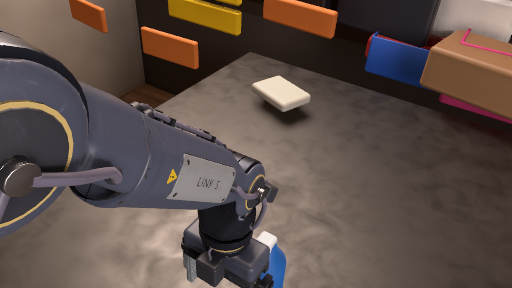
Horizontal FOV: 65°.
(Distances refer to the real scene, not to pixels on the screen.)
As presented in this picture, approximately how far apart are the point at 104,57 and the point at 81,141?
2387 millimetres

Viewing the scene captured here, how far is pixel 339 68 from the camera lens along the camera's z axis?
1.908 m

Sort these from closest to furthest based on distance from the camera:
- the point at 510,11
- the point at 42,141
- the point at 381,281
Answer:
the point at 42,141 → the point at 381,281 → the point at 510,11

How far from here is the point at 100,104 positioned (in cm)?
22.4

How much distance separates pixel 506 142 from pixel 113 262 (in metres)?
1.051

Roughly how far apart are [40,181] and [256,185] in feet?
0.966

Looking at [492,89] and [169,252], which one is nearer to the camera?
[169,252]

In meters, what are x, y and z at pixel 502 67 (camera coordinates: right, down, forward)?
(0.641, -0.199, 1.055)

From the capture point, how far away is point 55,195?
0.194m

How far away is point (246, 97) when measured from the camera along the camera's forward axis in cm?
124.6

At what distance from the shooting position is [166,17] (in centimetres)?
235.2

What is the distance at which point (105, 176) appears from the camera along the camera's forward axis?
201 millimetres

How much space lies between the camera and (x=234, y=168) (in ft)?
1.316

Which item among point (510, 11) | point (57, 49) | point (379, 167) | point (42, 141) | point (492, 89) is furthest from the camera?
point (57, 49)

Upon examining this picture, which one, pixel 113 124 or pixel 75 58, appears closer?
pixel 113 124

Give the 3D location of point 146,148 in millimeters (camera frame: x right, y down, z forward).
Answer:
(-69, 3, 254)

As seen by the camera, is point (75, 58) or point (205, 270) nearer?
point (205, 270)

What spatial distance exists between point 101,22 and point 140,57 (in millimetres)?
1196

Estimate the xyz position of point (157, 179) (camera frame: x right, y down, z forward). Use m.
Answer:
(-0.068, 0.025, 0.280)

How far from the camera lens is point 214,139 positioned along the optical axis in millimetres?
402

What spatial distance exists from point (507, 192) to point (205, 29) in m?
1.719

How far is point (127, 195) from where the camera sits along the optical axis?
0.263 meters

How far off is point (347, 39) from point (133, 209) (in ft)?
4.000
